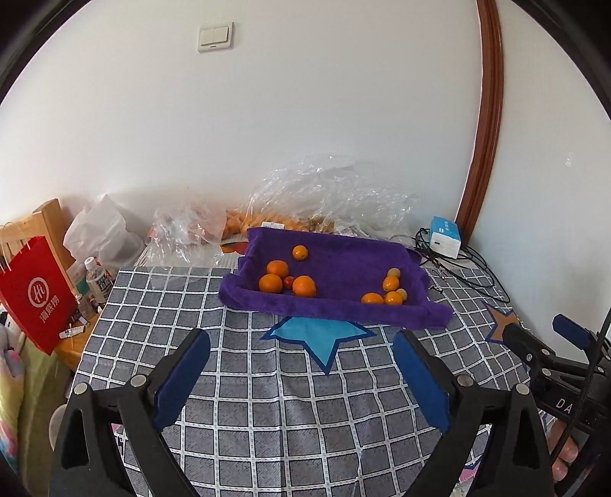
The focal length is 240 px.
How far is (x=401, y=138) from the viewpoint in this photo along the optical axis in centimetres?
53.6

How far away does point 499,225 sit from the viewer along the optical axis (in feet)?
1.719

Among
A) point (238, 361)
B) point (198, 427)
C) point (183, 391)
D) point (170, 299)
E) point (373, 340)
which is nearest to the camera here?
point (183, 391)

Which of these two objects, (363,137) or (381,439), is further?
(363,137)

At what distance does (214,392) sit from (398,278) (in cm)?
38.8

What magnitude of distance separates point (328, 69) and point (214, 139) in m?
0.337

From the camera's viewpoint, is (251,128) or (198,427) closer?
(198,427)

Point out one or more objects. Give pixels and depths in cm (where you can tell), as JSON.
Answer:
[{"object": "red paper bag", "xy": [36, 294]}, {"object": "lone small orange", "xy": [300, 253], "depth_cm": 47.6}, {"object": "purple towel", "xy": [343, 267], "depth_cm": 47.9}, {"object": "tabletop", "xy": [267, 382], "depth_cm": 27.6}]

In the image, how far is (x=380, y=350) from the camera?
1.079 feet

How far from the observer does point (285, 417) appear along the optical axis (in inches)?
9.26

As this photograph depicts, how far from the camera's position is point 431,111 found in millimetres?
484

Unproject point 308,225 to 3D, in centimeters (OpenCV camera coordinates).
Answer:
(1.8, -9.8, 57.3)

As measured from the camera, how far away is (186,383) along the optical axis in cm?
7.8

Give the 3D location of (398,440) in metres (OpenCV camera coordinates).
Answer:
(0.120, 0.215, 0.212)

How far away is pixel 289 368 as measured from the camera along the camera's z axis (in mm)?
296

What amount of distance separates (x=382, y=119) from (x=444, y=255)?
1.323 feet

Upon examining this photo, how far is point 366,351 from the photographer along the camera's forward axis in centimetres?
32.7

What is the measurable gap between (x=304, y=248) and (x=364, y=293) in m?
0.152
